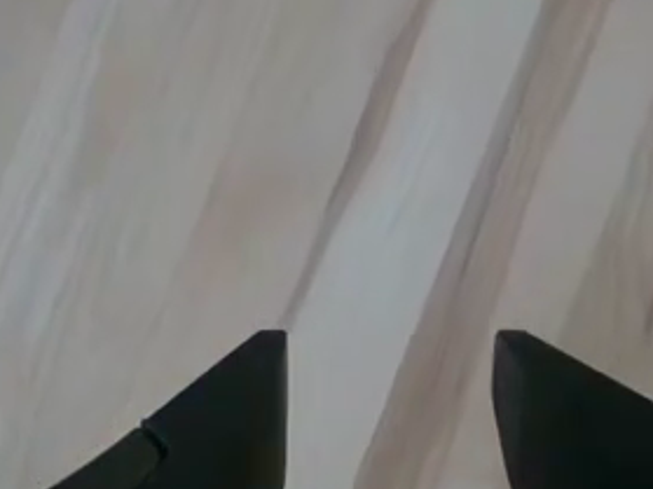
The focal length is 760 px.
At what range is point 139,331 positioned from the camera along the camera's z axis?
0.297m

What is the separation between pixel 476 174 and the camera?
0.268 m

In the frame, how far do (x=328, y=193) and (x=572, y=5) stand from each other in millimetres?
108

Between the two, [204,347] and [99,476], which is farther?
[204,347]

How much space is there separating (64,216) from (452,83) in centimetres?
16.5

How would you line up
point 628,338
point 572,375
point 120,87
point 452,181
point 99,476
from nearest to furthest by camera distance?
point 99,476, point 572,375, point 628,338, point 452,181, point 120,87

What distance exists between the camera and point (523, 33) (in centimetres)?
26.8

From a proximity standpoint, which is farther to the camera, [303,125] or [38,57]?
[38,57]

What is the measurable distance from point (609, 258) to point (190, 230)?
0.154m

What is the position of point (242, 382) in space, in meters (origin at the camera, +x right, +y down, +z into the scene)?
(-0.010, 0.016, 0.087)

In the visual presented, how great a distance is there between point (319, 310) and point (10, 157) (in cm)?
15.1

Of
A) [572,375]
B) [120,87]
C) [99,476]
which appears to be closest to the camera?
[99,476]

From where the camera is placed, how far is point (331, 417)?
274 mm

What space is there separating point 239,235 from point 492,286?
0.315ft

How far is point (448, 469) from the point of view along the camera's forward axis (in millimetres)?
261

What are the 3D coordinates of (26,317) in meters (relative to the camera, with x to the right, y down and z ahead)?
(-0.123, 0.030, 0.312)

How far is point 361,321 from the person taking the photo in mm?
274

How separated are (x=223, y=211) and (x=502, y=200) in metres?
0.105

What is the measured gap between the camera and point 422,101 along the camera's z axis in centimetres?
27.5

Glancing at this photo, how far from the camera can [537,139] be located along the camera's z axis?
0.263m

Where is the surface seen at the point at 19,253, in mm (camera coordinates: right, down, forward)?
(-128, 4, 316)

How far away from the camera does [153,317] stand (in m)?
0.296

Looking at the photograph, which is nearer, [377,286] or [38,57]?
[377,286]
